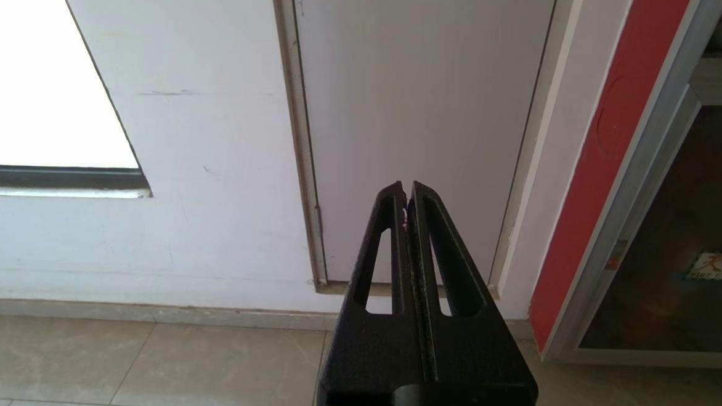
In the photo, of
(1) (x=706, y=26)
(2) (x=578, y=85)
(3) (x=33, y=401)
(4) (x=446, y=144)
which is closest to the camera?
(1) (x=706, y=26)

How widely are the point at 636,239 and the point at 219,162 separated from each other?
0.962 metres

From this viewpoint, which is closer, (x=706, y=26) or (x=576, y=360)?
(x=706, y=26)

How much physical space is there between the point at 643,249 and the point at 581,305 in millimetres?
191

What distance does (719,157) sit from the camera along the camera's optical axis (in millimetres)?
669

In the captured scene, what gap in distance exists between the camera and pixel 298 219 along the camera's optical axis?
3.632 feet

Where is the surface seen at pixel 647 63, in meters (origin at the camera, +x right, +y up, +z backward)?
(0.478, 0.233, -0.654)

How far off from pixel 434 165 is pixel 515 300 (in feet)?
1.751

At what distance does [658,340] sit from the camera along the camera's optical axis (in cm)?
98.3

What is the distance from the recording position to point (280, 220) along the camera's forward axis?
111.3 centimetres

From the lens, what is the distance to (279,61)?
2.776 feet

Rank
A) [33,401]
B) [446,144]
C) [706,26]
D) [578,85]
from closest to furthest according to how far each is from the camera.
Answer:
[706,26] → [578,85] → [446,144] → [33,401]

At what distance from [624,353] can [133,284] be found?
151.6 cm

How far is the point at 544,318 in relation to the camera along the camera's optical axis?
3.501 ft

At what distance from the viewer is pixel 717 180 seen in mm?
694

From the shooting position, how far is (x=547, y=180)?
3.084ft

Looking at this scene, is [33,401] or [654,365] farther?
[33,401]

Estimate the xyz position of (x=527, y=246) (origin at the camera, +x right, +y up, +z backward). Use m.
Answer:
(0.452, -0.119, -1.070)

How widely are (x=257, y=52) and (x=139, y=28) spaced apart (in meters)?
0.246

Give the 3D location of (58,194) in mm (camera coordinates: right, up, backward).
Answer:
(-865, 22, -1155)

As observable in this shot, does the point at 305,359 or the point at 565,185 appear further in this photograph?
the point at 305,359

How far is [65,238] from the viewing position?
126.8 cm

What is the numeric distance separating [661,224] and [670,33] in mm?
364
